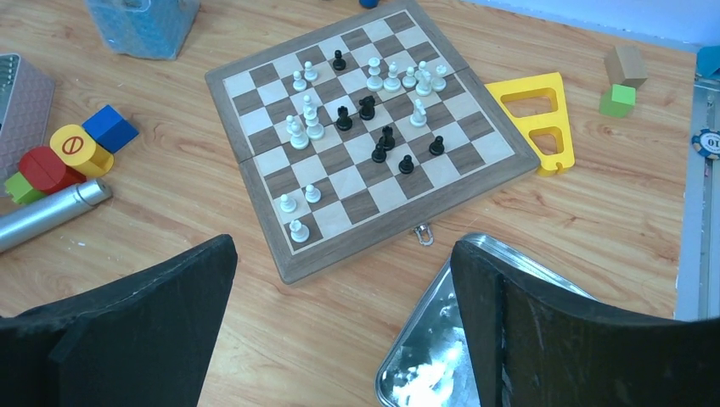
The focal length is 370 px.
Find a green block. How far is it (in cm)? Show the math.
Pixel: (618, 97)
Edges: (614, 116), (621, 84)
Apparent size = √((621 - 614)² + (116 - 84)²) = 33 px
True size ≈ 3.5 cm
Depth = focal length × true size / apparent size = 370 × 3.5 / 33 = 39.2 cm
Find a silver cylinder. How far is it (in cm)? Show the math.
Pixel: (64, 205)
Edges: (45, 197), (57, 225)
Apparent size = √((57 - 45)² + (225 - 197)²) = 30 px
True size ≈ 3.2 cm
Depth = focal length × true size / apparent size = 370 × 3.2 / 30 = 39.5 cm
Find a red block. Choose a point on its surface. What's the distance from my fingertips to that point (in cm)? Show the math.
Where the fingertips would meet: pixel (341, 245), depth ≈ 14.9 cm
Red block: pixel (46, 171), depth ≈ 39.4 cm
Forward = object depth - fingertip depth = 39.4 - 14.9 = 24.5 cm
Right of the fingertips ≈ -33.3 cm
Down from the fingertips ≈ -5.0 cm
Straight-line distance = √(forward² + right² + down²) = √(24.5² + (-33.3)² + (-5.0)²) = 41.6 cm
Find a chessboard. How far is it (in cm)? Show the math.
Pixel: (388, 174)
Edges: (243, 180), (484, 86)
Apparent size = √((484 - 243)² + (180 - 86)²) = 259 px
True size ≈ 28.9 cm
Depth = focal length × true size / apparent size = 370 × 28.9 / 259 = 41.3 cm
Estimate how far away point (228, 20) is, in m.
0.516
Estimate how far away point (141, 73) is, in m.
0.485
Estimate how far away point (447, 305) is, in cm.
33.9
